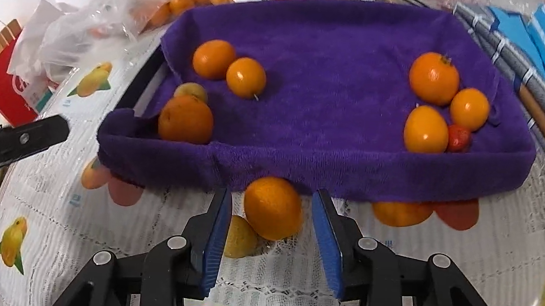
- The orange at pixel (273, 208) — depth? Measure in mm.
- 125 millimeters
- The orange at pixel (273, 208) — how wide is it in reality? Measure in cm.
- 3.1 centimeters
